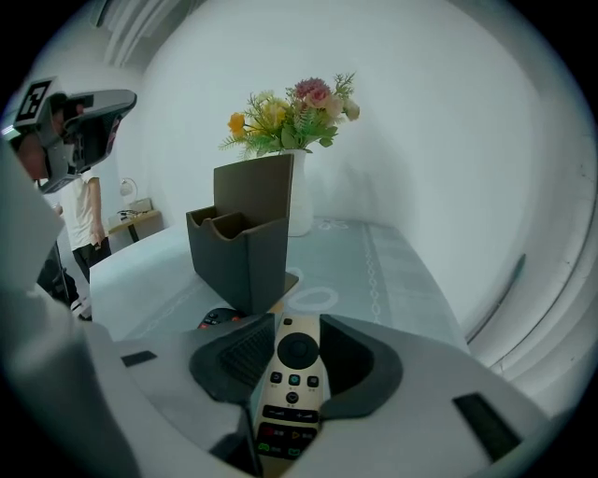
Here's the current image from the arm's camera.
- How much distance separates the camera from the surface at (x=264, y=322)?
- 9 cm
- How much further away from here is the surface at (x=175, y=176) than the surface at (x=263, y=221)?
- 57 cm
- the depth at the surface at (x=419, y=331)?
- 11 cm
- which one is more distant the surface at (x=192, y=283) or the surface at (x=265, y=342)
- the surface at (x=192, y=283)
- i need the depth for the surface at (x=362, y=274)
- 21 cm
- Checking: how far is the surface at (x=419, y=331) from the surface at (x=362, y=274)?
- 11 cm
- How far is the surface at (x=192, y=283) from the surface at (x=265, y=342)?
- 16 cm
